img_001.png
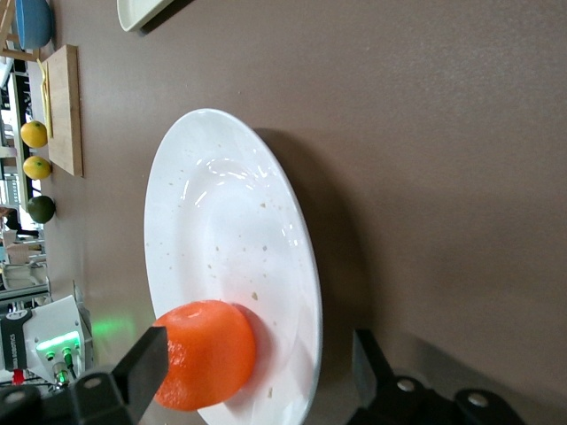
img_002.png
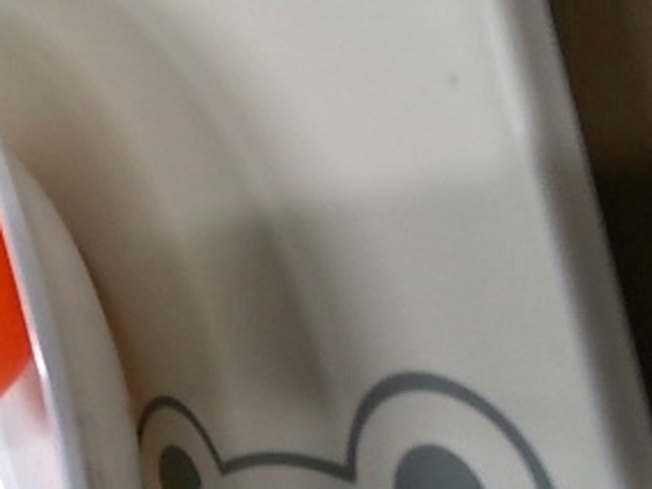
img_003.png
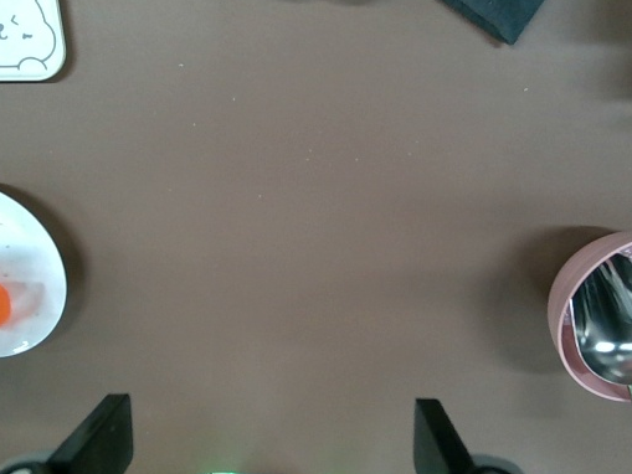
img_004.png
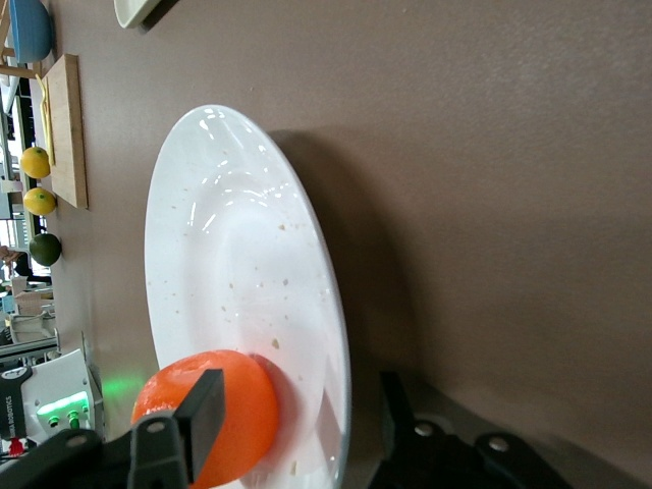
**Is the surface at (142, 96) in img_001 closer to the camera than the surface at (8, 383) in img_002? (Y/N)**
N

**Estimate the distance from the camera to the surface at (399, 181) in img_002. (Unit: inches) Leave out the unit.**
4.5

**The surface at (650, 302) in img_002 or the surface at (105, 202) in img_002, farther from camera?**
surface at (105, 202) in img_002

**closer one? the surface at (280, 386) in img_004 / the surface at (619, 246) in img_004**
surface at (619, 246) in img_004

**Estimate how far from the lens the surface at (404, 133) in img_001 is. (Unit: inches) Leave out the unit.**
6.0

